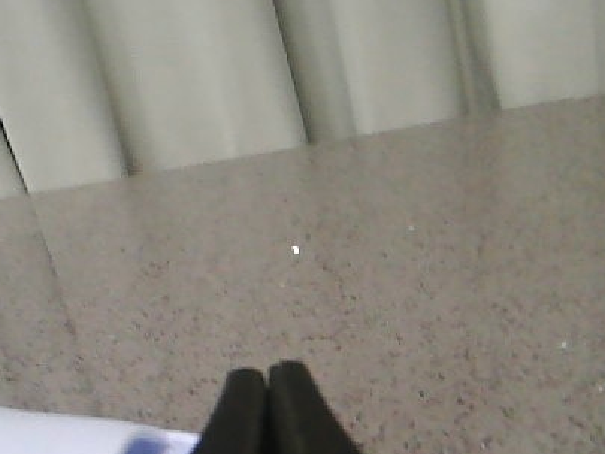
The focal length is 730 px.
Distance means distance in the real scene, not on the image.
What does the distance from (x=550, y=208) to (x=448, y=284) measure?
0.101 meters

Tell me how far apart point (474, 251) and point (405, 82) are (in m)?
0.251

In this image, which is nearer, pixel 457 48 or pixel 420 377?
pixel 420 377

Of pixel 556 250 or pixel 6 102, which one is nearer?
pixel 556 250

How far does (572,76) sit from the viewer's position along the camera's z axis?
0.622m

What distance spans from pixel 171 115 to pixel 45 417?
41.3cm

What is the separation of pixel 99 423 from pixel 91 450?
0.75 inches

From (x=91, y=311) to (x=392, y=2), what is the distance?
0.349 m

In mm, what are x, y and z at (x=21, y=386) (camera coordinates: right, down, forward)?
(-145, 82, 374)

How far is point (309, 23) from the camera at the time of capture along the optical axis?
615mm

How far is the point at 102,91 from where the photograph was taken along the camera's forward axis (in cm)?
63.8

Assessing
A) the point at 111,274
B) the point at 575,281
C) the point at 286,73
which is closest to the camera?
the point at 575,281

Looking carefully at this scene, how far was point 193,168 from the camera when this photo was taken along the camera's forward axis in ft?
2.133

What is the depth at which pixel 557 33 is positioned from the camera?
61.1cm

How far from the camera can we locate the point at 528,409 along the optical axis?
0.294m

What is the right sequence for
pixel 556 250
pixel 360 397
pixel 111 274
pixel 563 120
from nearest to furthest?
1. pixel 360 397
2. pixel 556 250
3. pixel 111 274
4. pixel 563 120

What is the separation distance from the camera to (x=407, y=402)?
310mm

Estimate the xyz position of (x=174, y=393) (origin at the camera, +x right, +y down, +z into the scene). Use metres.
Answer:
(-0.061, 0.079, 0.345)

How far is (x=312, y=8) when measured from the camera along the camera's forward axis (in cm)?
61.0

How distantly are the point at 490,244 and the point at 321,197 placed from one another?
14.6 centimetres

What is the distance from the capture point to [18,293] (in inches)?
18.71

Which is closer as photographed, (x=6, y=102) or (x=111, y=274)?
(x=111, y=274)

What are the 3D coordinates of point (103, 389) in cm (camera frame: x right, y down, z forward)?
(-9.8, 8.0, 35.9)
